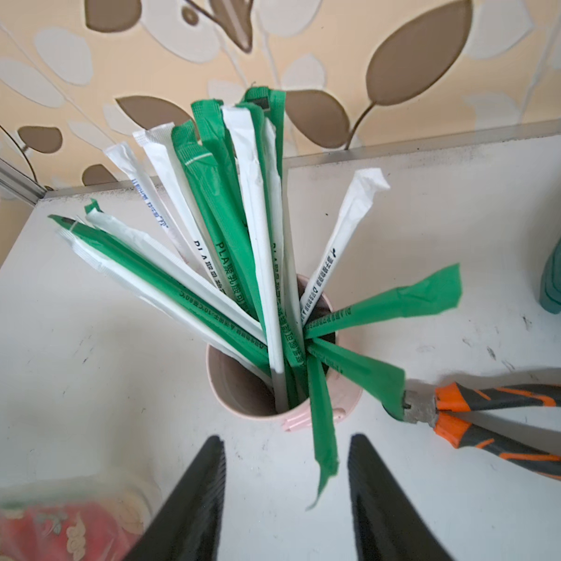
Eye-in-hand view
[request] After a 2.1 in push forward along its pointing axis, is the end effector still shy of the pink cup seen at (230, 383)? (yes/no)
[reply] yes
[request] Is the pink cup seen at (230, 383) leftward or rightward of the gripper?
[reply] left
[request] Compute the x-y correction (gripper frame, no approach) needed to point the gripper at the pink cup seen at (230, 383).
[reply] 1.5 in to the left, then 2.9 in down
